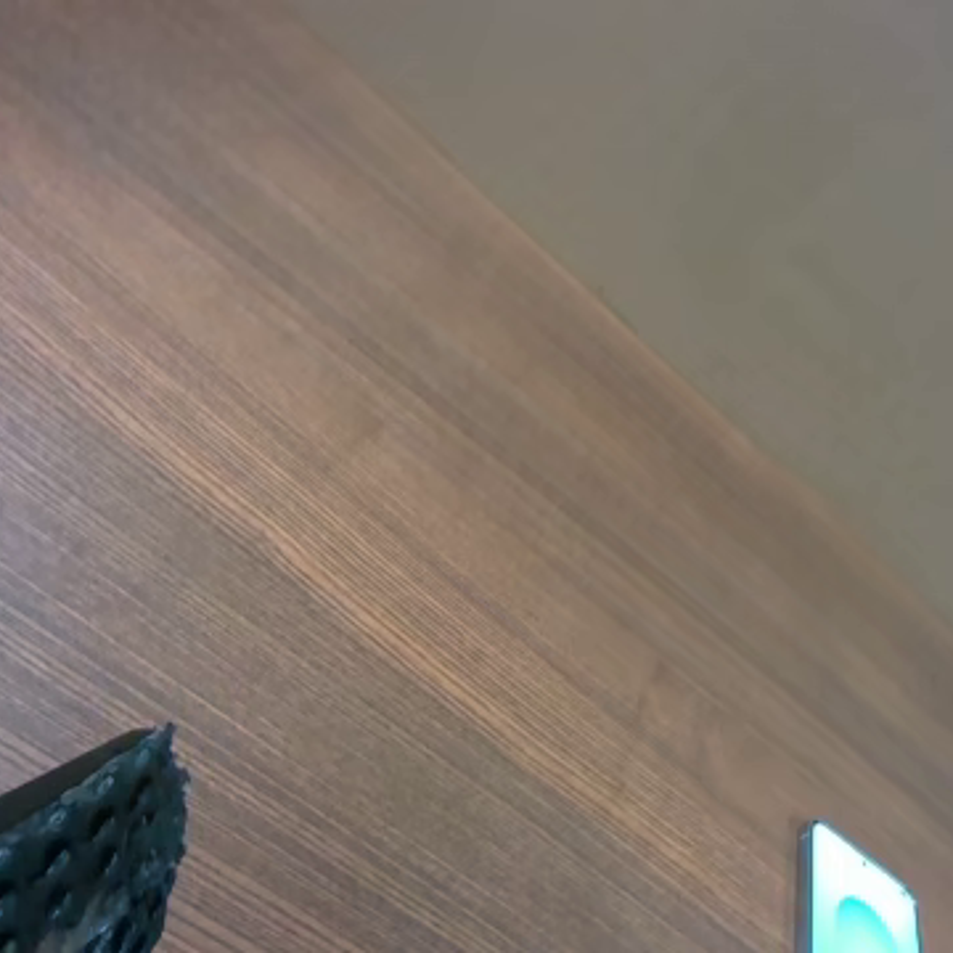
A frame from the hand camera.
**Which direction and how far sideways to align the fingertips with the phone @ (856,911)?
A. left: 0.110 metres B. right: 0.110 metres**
B

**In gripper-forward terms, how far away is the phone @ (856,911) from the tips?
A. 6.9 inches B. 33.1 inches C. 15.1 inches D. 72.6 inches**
A

